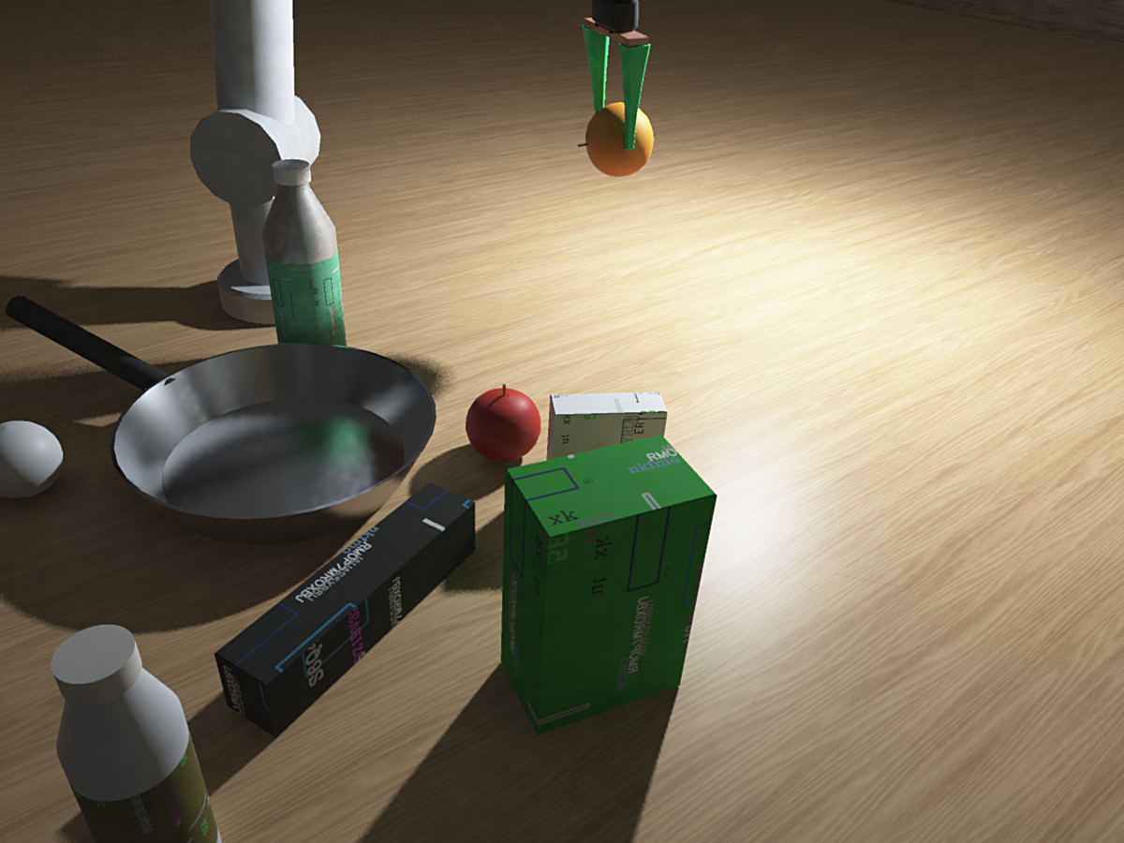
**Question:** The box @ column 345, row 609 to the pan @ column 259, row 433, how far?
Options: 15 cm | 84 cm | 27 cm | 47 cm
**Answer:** 27 cm

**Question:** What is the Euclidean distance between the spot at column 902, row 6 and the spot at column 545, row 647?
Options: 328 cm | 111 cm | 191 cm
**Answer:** 328 cm

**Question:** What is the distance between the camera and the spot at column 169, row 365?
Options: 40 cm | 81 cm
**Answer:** 81 cm

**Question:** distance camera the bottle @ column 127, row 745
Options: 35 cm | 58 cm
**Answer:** 35 cm

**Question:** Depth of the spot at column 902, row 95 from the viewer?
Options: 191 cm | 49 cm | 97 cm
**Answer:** 191 cm

